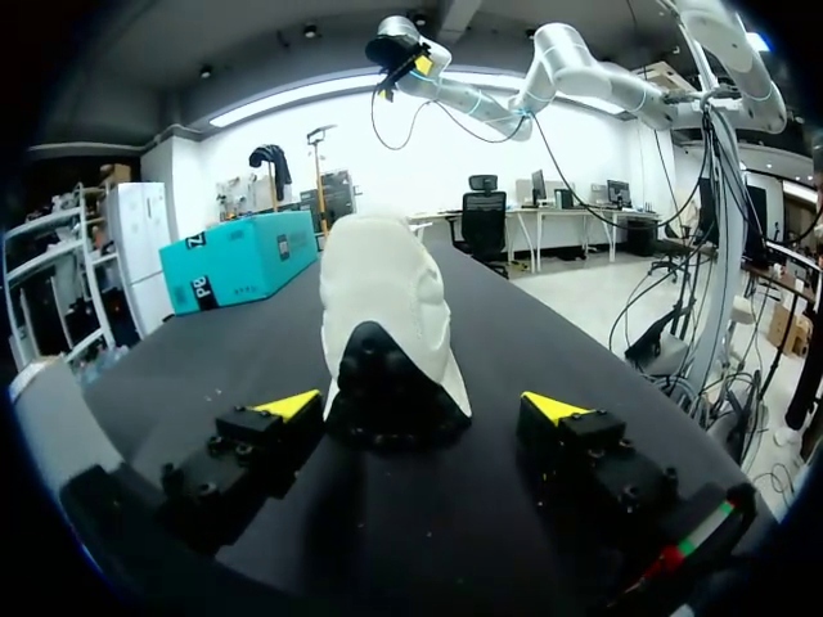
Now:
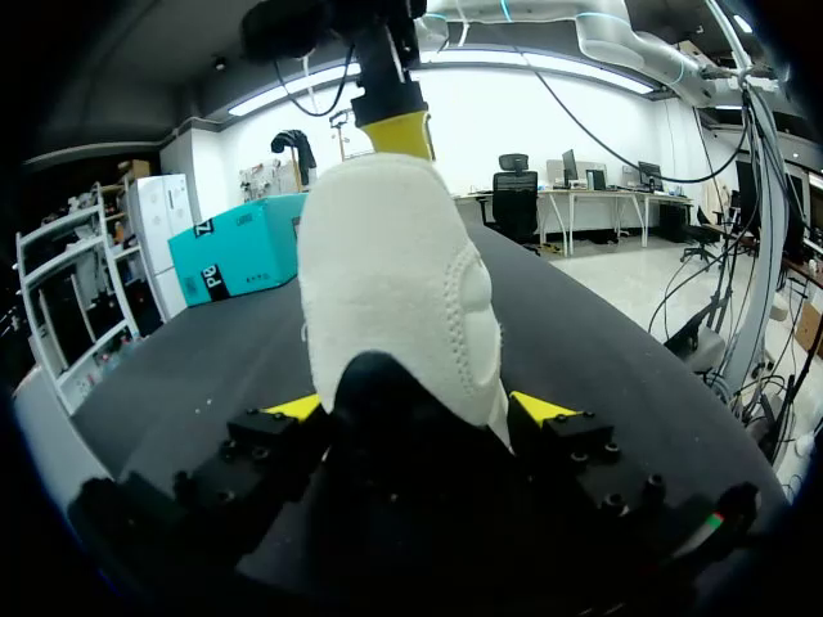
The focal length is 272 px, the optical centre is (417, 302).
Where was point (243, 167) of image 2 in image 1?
[220, 180]
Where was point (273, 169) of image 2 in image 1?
[249, 183]
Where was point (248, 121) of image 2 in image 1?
[228, 133]
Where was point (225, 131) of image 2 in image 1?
[205, 142]
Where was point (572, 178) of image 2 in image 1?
[541, 197]
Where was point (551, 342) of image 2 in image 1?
[498, 339]
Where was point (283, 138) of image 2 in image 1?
[261, 152]
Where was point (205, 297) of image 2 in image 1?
[193, 306]
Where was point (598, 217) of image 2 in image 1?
[566, 235]
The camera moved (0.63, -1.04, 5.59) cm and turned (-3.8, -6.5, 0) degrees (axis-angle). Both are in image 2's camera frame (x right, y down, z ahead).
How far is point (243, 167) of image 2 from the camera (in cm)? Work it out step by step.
In image 1: (220, 180)
Lens distortion: too large to triangulate
Depth by eye ~ 293.9 cm
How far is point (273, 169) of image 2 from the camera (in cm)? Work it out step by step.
In image 1: (249, 183)
Lens distortion: too large to triangulate
Depth by eye ~ 297.0 cm
